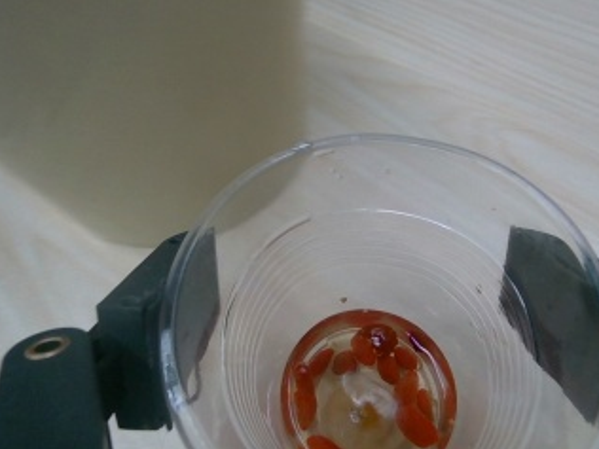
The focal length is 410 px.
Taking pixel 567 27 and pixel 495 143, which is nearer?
pixel 495 143

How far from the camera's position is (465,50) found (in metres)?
0.25

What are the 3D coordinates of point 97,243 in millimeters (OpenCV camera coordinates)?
(-91, 9, 191)

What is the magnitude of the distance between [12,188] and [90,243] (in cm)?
5.9

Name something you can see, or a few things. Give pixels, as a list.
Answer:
- clear cup (387, 281)
- strainer bowl (112, 110)

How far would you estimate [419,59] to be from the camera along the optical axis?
24.4cm

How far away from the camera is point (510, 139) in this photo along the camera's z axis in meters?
0.21

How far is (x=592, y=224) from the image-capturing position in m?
0.18

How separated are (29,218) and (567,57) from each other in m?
0.31

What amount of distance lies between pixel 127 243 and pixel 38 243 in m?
0.04

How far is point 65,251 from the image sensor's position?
19.0cm

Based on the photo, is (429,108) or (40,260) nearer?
(40,260)

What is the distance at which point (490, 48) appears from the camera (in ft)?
0.81

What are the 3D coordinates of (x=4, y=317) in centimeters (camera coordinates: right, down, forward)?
(-12.0, 3.8, 17.5)

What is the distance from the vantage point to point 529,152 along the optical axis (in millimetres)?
201

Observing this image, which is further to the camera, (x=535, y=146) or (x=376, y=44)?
(x=376, y=44)

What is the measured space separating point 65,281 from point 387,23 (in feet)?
0.78

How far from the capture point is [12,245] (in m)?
0.19
